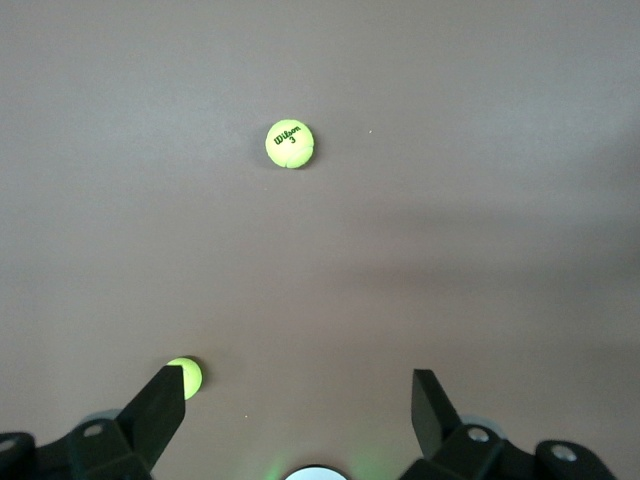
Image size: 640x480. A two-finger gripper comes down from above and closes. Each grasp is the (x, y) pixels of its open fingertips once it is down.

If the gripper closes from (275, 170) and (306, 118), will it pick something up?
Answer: Yes

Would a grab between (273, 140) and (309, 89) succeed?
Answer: No

